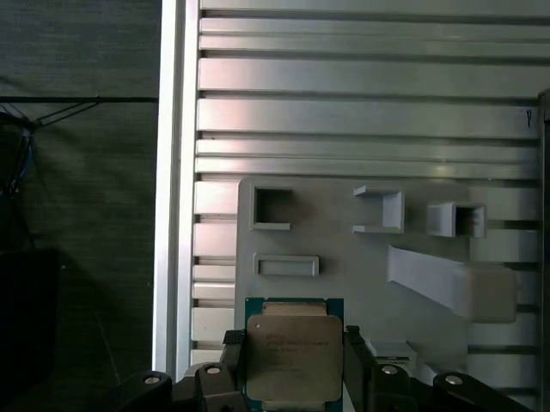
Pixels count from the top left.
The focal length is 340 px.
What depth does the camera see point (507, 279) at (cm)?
17.7 cm or so.
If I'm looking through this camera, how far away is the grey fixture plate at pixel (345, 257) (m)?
That's 0.316 m.
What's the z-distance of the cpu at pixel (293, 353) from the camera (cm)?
15.1 cm.
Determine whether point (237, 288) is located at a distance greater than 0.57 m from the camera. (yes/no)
No.
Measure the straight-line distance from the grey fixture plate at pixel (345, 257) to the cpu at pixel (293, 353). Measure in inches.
roughly 6.9 in
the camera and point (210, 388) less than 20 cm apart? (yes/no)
Yes.
